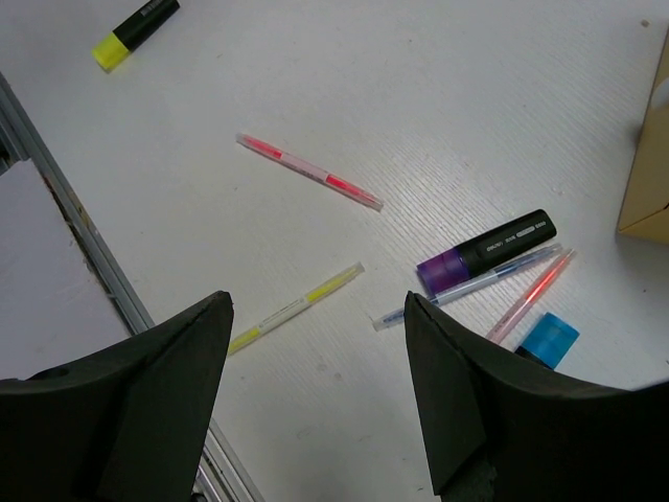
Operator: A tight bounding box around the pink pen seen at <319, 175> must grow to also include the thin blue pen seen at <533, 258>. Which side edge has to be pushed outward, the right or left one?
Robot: right
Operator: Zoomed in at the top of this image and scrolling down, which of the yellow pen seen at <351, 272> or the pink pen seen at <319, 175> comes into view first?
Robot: the pink pen
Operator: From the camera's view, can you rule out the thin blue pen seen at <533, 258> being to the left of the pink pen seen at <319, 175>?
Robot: yes
